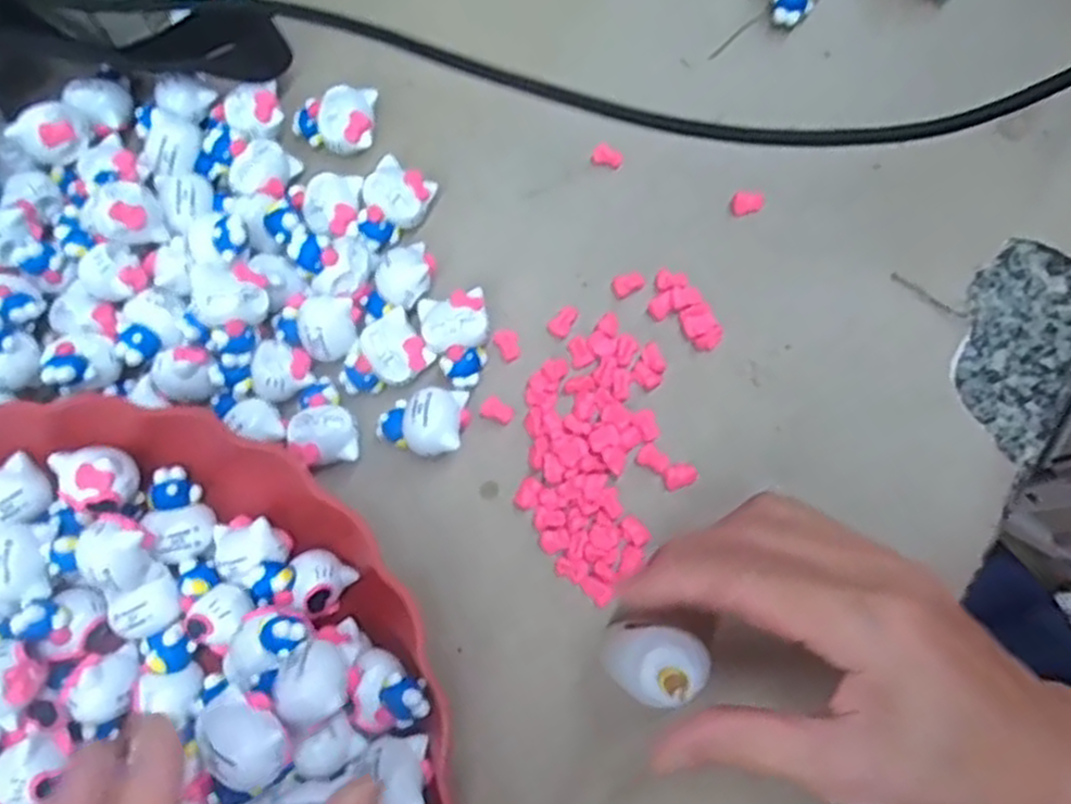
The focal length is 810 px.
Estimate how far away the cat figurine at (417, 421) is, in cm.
30.2
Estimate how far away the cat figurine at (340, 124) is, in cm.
33.1
